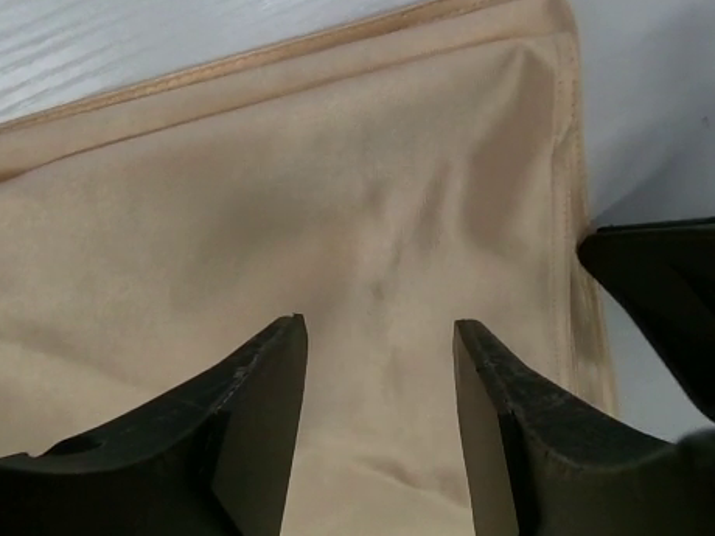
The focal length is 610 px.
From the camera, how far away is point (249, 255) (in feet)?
0.666

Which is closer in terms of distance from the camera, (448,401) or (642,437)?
(642,437)

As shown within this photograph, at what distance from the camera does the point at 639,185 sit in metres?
0.234

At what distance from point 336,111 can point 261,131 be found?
2.4cm

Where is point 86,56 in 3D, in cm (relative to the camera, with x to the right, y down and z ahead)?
(-7.5, -5.9, 17.2)

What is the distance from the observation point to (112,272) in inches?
7.64

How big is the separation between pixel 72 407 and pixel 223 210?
3.25 inches

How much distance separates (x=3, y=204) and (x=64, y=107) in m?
0.033

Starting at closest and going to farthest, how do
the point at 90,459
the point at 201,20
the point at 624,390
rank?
1. the point at 90,459
2. the point at 201,20
3. the point at 624,390

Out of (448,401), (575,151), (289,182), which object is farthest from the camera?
(448,401)

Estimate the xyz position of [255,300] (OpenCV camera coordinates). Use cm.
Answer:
(-3.4, 1.1, 20.8)

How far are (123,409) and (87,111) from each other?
0.320 feet

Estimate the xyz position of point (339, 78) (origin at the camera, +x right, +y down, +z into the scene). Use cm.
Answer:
(-0.5, -6.0, 19.1)

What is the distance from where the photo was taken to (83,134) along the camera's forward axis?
0.179 m

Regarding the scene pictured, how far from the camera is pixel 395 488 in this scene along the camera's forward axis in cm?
25.0

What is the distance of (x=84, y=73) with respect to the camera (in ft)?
0.570

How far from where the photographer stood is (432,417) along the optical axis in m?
0.244

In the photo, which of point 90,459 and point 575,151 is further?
point 575,151

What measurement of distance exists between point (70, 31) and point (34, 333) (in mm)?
91

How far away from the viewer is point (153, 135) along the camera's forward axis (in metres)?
0.184

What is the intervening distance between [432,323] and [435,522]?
0.096m

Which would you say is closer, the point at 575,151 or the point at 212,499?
the point at 212,499

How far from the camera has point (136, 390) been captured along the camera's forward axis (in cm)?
20.9
